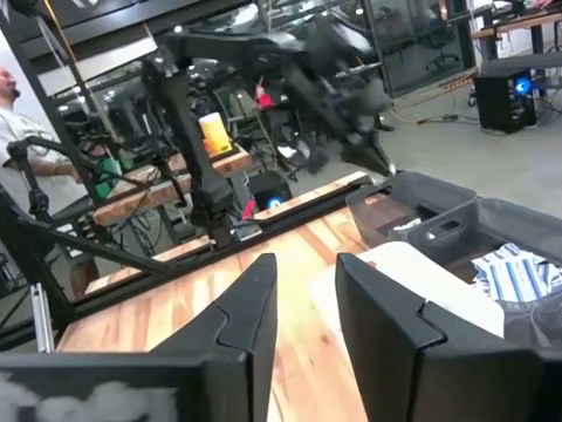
I'm trying to figure out how much farther back the surface at (426,21) is than the surface at (487,93). Any idea (inches)? approx. 53.8 in
Compare the depth of the surface at (129,307) and the surface at (290,202). Which is farther? the surface at (290,202)
Which of these two is further from the camera: the surface at (357,273), the surface at (478,285)? the surface at (478,285)
How far away does the surface at (528,134) sit from the point where this was shot (inches)? approx. 119.2 in
Q: distance between the surface at (129,307) and the surface at (487,93) (inches)? approx. 137.0 in
Give an estimate of the distance between the surface at (426,21) and the surface at (357,273). Answer in inches. approx. 212.7 in
